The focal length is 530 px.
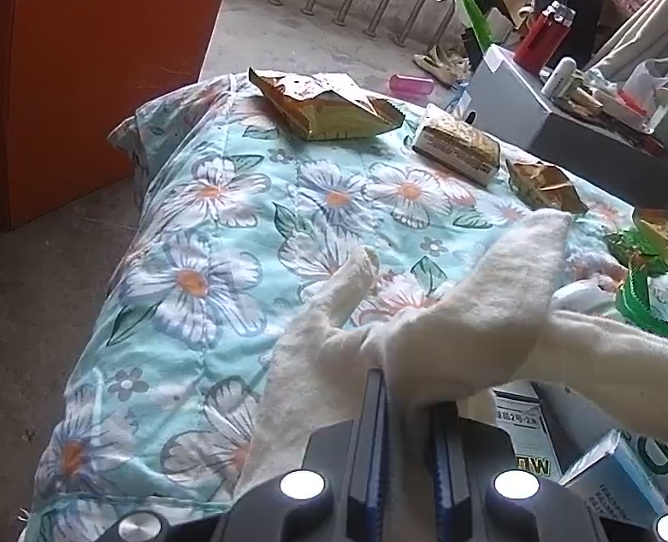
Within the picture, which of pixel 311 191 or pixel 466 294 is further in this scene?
pixel 311 191

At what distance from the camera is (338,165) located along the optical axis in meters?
0.361

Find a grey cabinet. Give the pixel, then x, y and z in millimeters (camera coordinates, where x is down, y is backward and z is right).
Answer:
(580,131), at (-312, -1045, 538)

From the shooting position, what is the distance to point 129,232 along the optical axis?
909mm

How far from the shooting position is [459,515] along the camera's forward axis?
2.85 inches

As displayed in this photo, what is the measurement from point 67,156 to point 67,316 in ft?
0.911

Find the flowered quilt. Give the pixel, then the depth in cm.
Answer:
(203, 259), 26.3 cm

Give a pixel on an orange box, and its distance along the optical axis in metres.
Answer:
(67, 37), 0.652 metres

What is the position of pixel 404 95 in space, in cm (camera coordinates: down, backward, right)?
(-62.4, -178.5, 23.8)

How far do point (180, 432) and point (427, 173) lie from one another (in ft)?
0.894

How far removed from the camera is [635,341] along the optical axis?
0.090m

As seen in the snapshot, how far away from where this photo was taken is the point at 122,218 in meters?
0.927

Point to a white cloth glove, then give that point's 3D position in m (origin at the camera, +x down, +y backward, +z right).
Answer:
(494, 310), at (0.008, -0.098, 0.031)

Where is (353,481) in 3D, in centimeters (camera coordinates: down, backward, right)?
(3.4, -8.1, 0.2)

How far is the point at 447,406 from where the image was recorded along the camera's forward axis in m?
0.100

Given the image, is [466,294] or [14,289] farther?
[14,289]

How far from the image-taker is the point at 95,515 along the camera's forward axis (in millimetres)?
168

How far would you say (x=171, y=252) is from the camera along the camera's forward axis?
26.3 centimetres

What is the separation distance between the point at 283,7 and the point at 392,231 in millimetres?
2040

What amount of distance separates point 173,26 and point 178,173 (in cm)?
64.8

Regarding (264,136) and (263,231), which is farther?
(264,136)
